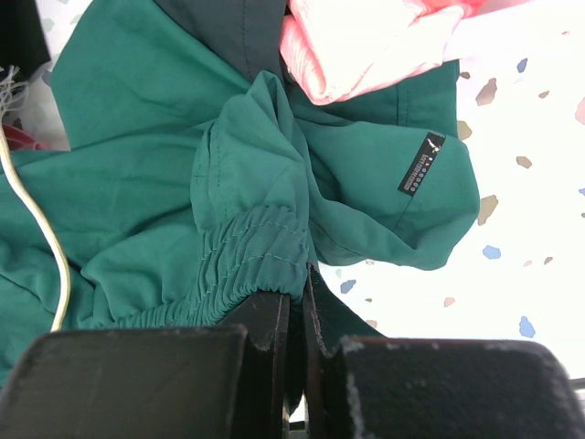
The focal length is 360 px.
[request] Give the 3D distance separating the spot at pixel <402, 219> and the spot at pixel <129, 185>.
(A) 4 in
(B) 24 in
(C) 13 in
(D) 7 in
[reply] D
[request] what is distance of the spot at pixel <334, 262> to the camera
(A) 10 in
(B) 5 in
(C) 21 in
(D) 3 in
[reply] A
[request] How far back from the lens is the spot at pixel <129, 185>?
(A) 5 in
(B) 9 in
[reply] B
